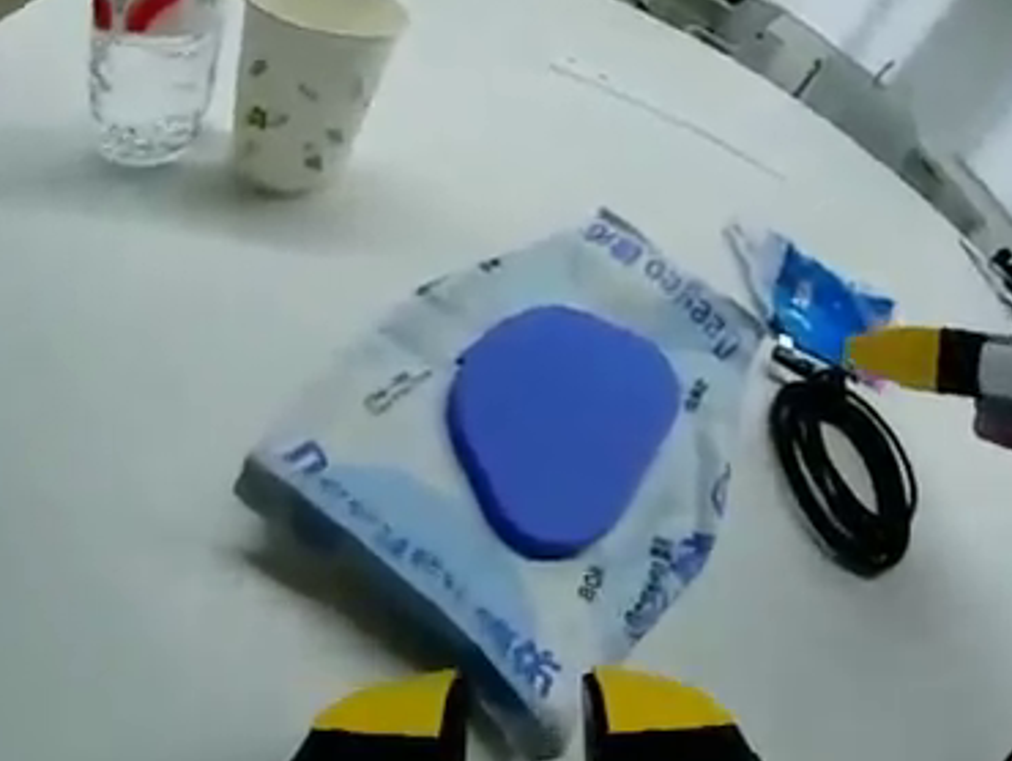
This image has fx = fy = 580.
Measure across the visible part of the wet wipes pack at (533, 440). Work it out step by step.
True span ≈ 13.3 cm
Opposite edges: (392, 313), (689, 581)
Span in pixels = √((689 - 392)² + (581 - 313)²) = 400 px
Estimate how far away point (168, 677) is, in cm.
11.3
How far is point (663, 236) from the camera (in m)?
0.325
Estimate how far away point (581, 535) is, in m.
0.174
